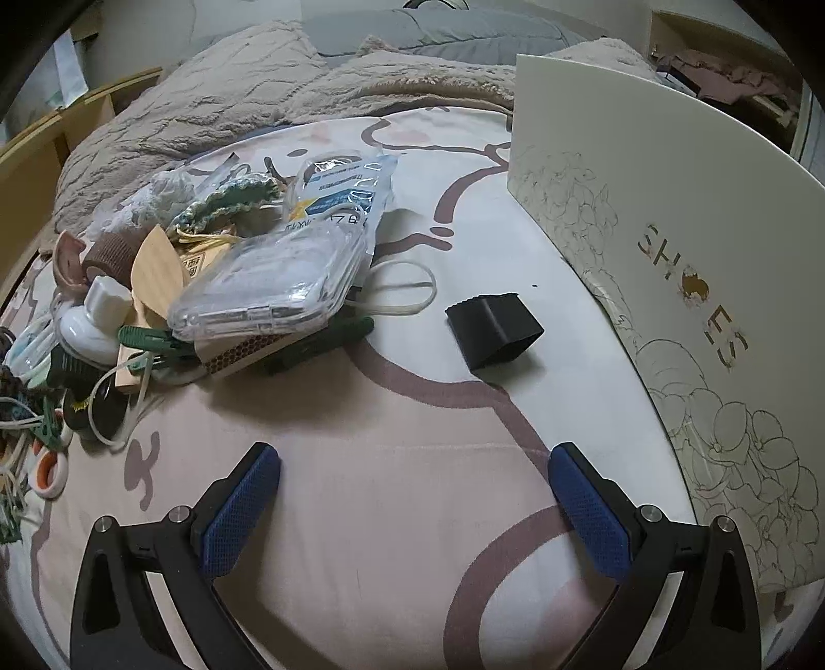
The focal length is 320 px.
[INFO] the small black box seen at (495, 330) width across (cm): 3.2
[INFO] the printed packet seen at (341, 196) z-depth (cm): 15.7
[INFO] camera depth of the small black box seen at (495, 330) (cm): 11.2
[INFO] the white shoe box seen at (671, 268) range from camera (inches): 3.4
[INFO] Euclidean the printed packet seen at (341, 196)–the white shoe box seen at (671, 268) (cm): 16.3
